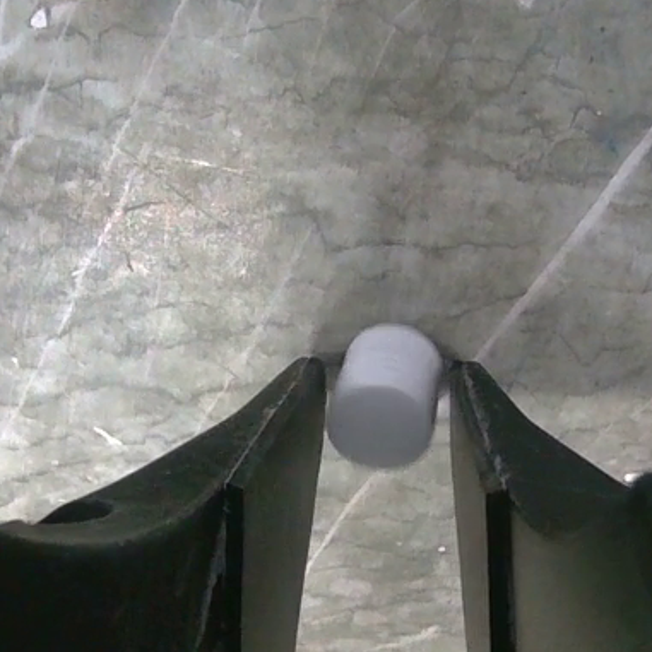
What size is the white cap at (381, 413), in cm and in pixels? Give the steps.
Real span ≈ 2.7 cm
Endpoints: (373, 465), (396, 325)
Apparent span = sqrt((396 - 373)^2 + (465 - 325)^2) = 142 px
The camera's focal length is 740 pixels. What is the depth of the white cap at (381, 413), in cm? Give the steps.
Depth = focal length * real span / apparent span = 740 * 2.7 / 142 = 14.1 cm
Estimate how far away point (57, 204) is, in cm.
13.6
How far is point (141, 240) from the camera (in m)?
0.140
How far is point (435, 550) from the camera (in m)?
0.178
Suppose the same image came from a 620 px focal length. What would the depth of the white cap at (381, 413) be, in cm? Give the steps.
Depth = focal length * real span / apparent span = 620 * 2.7 / 142 = 11.8 cm
